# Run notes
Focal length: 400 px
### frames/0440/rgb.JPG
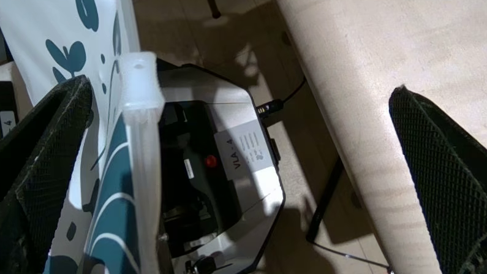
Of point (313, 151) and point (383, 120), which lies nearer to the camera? point (383, 120)
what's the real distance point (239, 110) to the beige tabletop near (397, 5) 53.6 centimeters
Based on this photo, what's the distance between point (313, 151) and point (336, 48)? 70.4 centimeters
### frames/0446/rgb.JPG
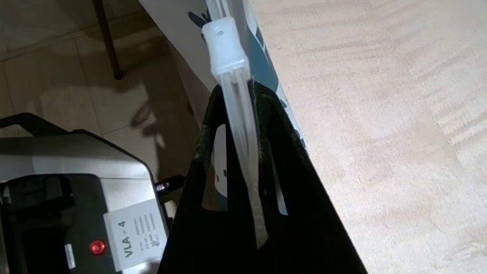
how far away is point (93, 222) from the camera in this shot 69.7 centimeters
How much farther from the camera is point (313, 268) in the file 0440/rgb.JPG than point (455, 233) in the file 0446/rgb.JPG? 73.2 centimeters
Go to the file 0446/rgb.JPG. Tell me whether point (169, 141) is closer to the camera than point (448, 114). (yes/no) no
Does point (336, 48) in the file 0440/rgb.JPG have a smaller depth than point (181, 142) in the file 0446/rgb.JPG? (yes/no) yes
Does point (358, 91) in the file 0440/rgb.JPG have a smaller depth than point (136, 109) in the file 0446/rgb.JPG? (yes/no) yes
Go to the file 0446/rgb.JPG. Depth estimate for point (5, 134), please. 79.7 centimeters
